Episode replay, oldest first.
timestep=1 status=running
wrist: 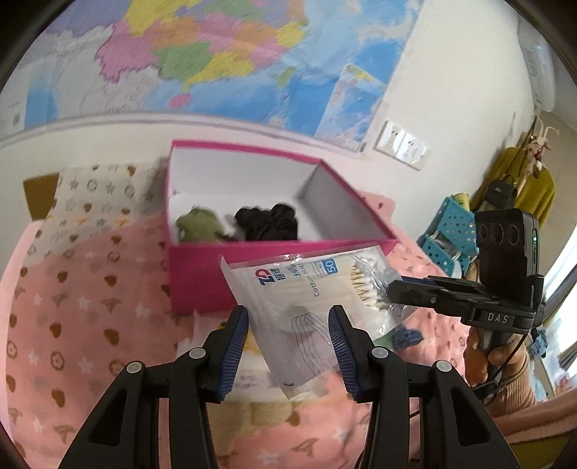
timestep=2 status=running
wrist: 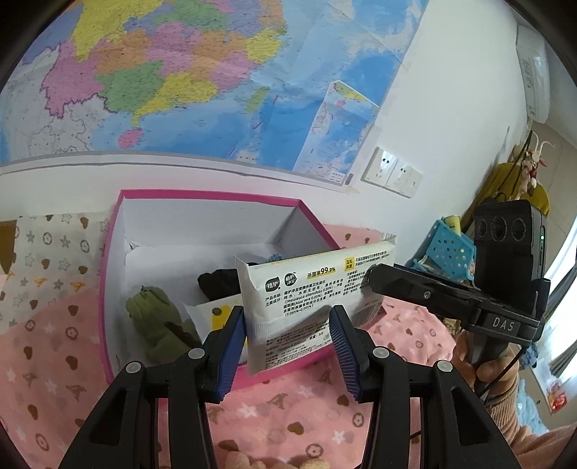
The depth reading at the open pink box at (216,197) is 303 mm.
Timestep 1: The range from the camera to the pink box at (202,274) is 180 mm.
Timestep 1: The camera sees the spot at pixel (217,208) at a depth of 366 mm.
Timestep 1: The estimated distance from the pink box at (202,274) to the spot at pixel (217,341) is 108 mm.
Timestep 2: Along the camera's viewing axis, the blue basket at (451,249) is 744 mm out.
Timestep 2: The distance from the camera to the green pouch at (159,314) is 185 mm.
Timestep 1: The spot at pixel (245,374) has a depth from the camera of 157 mm.
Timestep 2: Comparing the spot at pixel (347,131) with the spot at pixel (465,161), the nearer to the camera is the spot at pixel (347,131).
